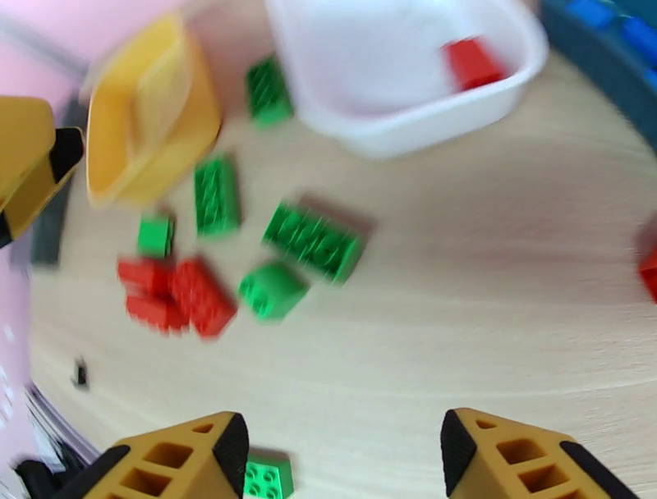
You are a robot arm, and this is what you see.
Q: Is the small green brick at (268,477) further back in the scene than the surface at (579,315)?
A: Yes
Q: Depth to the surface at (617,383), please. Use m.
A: Approximately 0.159 m
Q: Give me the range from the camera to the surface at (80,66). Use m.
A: Approximately 0.507 m
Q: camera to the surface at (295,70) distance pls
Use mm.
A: Approximately 199 mm
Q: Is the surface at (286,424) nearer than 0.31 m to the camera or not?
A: Yes
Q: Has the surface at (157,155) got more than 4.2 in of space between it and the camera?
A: Yes
